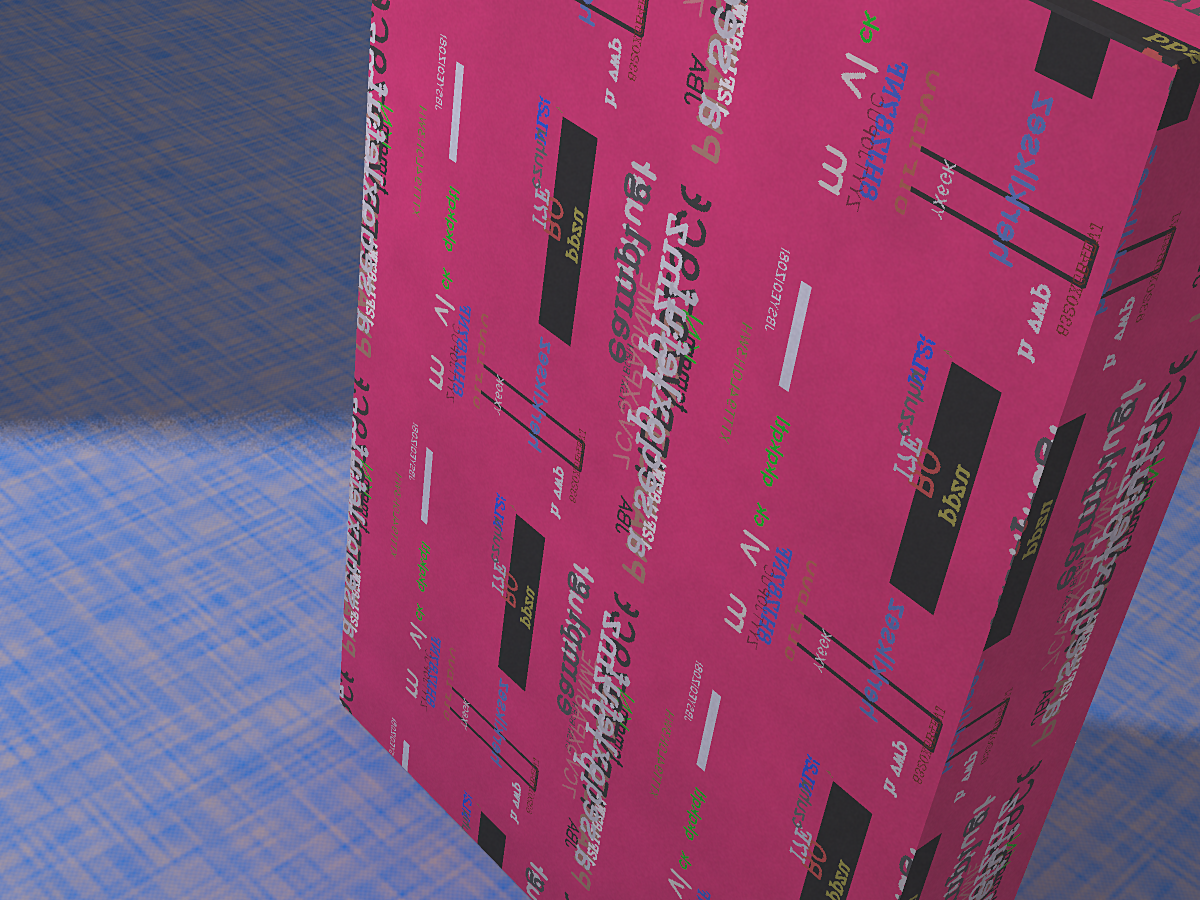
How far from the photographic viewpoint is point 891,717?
1.129ft

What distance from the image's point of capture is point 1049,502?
0.305 m

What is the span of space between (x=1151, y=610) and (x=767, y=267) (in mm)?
332

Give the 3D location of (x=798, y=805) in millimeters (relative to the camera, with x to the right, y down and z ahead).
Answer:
(42, 75, 375)

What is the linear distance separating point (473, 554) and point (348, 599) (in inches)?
2.87

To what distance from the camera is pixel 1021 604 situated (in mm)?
321

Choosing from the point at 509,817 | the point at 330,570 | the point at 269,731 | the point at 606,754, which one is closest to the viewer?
the point at 606,754

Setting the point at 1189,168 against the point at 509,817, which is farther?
the point at 509,817

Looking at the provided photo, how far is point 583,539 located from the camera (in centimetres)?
40.4

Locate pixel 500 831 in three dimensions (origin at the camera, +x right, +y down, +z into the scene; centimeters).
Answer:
(-2.7, 10.2, 47.8)

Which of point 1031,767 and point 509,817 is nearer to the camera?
point 1031,767

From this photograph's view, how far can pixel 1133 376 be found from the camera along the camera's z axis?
0.301m

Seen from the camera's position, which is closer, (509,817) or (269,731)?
(509,817)

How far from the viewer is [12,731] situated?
50.4 centimetres

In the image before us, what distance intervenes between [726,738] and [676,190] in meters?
0.122

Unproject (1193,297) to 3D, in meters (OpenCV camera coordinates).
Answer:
(0.100, -0.026, 0.300)

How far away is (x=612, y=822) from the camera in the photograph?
0.433m

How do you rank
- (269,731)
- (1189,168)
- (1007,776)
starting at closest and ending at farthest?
(1189,168) → (1007,776) → (269,731)

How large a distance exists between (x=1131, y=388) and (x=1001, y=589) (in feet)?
0.135

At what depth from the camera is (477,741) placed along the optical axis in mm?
471

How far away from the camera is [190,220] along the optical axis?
0.741 metres

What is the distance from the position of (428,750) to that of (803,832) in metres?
0.148

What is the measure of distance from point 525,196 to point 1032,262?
13.0 cm
